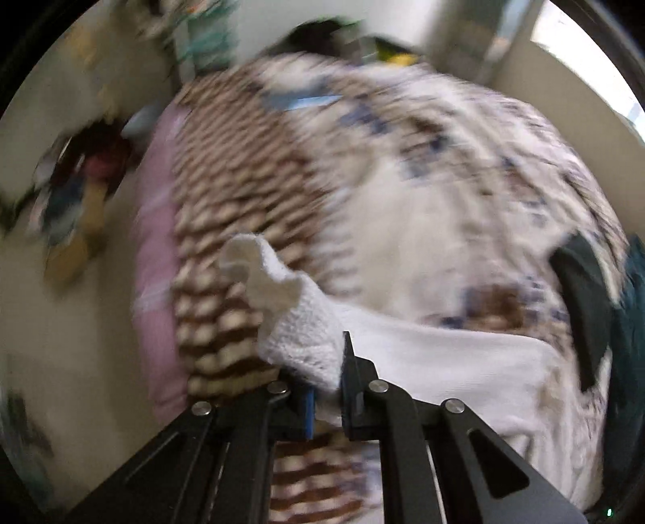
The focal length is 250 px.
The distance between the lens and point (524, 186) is 34.9cm.
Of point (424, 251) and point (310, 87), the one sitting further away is point (310, 87).
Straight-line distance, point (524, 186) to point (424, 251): 34.2cm.
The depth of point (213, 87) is 34.1cm.
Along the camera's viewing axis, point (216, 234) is 21.9cm out.
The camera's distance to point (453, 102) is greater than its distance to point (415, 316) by 22.2cm.
